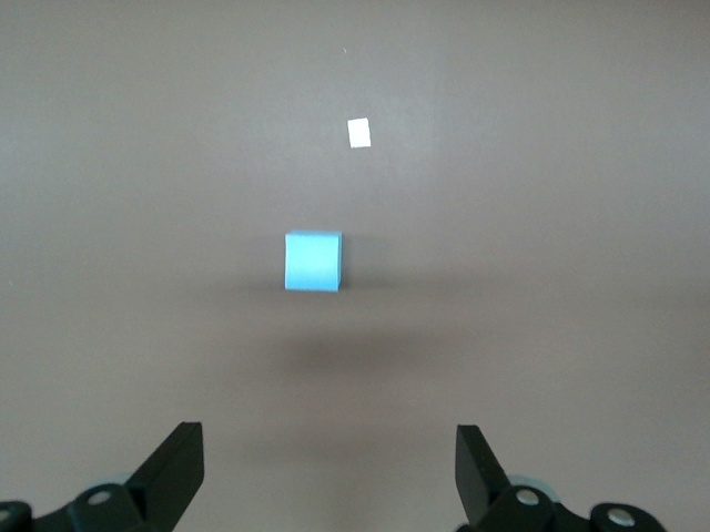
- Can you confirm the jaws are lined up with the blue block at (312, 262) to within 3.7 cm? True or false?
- false
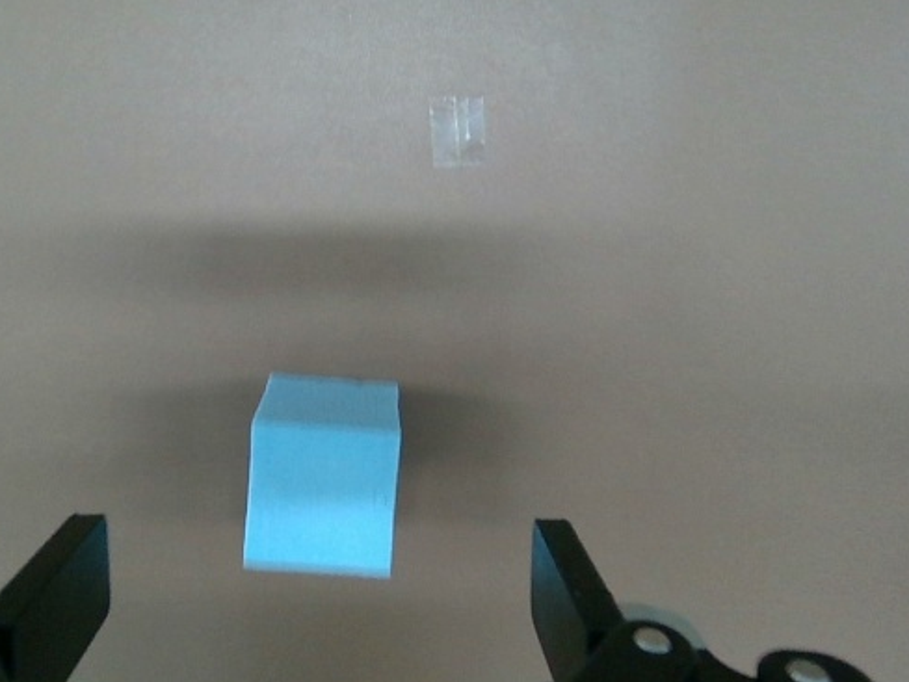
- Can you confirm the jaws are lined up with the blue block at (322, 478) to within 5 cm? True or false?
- true
